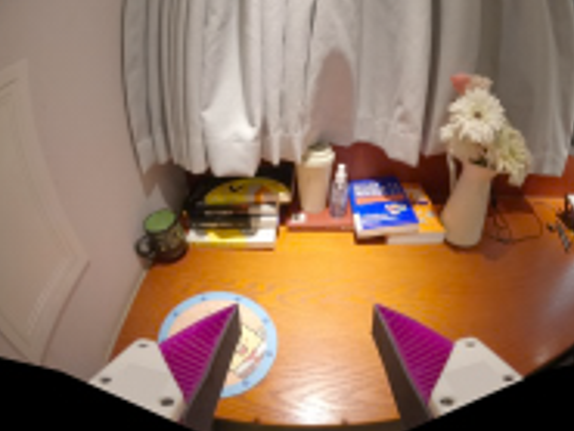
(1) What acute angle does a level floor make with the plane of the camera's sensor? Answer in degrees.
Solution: 53
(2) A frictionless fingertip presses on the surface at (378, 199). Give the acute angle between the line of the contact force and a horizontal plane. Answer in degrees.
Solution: 84
